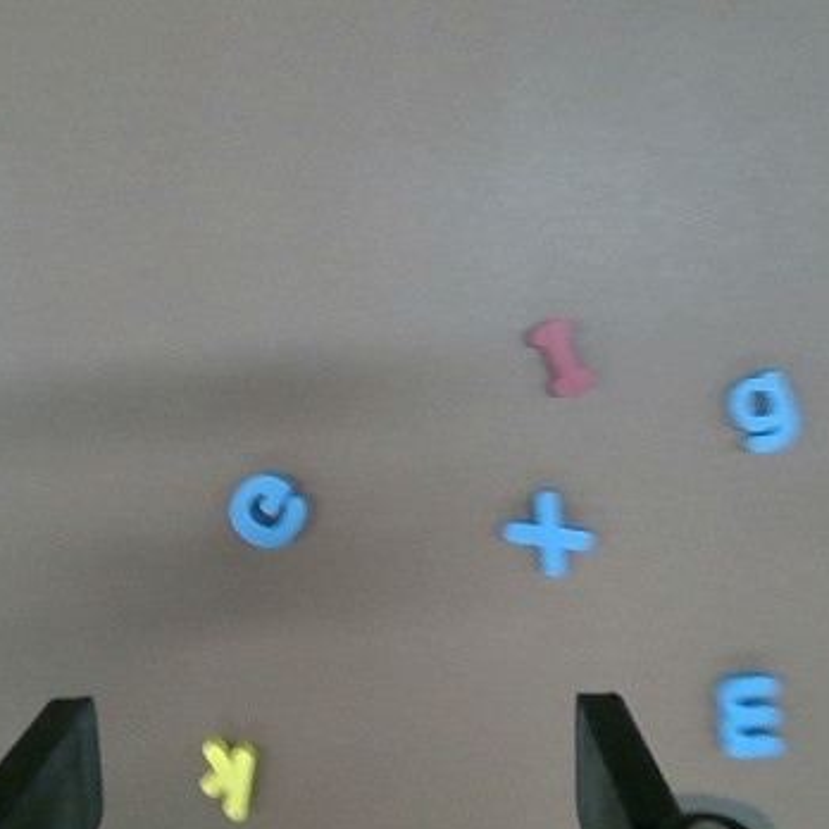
<question>Along the direction of approach, how far does the blue plus at x=553, y=539 lie ahead of the tips? Roughly is fine.</question>
<answer>9 inches</answer>
<question>how far left-right is the blue plus at x=553, y=539 relative to the hand
Roughly is fine.</question>
<answer>3 inches to the right</answer>
